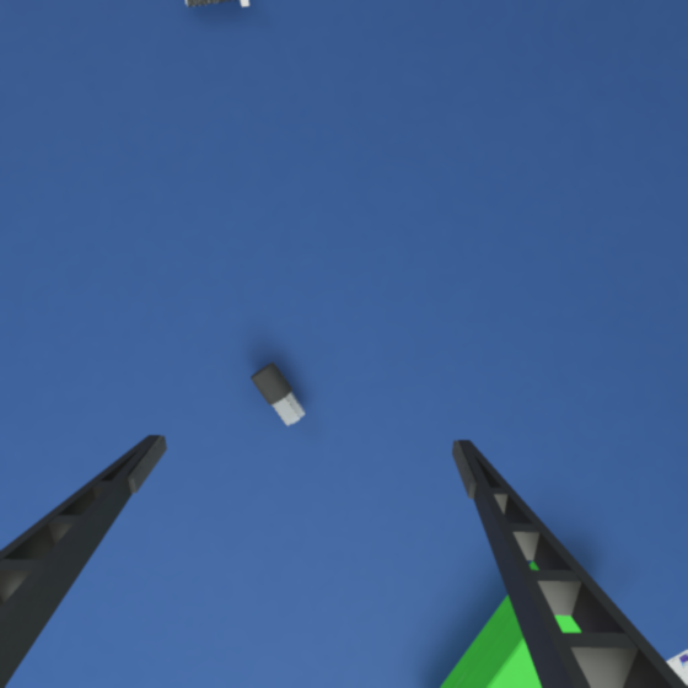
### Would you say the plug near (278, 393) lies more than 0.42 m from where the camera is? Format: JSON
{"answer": false}

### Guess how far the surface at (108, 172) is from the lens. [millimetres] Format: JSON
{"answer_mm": 205}

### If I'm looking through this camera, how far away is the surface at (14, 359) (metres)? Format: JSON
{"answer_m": 0.213}

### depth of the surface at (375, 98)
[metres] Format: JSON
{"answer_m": 0.214}

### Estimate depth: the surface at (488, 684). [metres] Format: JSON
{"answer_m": 0.246}

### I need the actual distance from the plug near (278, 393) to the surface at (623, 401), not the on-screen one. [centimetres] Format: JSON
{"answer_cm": 21.6}

